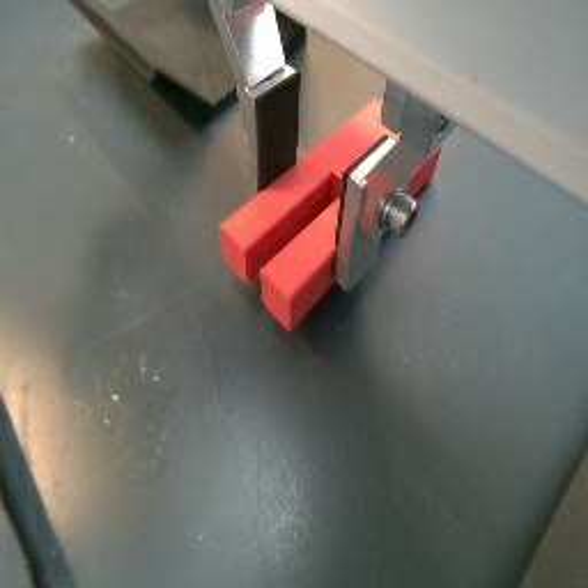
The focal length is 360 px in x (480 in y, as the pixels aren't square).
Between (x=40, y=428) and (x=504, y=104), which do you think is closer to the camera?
(x=504, y=104)

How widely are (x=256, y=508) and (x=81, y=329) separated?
0.322 feet

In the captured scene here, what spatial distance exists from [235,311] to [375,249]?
0.062 meters

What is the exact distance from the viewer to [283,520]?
12.2 cm

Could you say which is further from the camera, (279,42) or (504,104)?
(279,42)

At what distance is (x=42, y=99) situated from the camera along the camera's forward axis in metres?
0.230

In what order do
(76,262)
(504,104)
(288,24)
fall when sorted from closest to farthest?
(504,104)
(76,262)
(288,24)

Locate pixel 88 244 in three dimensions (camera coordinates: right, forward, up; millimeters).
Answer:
(-99, 178, 19)

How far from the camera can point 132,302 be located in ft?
0.534

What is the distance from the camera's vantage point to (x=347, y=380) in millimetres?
141

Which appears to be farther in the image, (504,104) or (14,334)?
(14,334)

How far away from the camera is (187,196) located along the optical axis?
0.611ft

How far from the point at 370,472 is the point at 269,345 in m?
0.053

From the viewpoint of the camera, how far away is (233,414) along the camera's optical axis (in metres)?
0.138

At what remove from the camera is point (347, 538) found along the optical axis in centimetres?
11.9

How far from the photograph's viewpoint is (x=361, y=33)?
0.075 m

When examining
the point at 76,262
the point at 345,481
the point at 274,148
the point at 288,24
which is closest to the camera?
the point at 345,481

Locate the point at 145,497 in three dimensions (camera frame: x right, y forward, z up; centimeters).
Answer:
(-5.1, 12.8, -5.4)

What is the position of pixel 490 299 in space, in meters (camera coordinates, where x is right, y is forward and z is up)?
(0.085, 0.150, -0.001)

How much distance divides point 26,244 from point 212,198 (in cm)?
9.6

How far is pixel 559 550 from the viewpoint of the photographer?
10.3 cm

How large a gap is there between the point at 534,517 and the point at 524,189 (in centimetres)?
11.4

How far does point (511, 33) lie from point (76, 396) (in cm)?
16.3
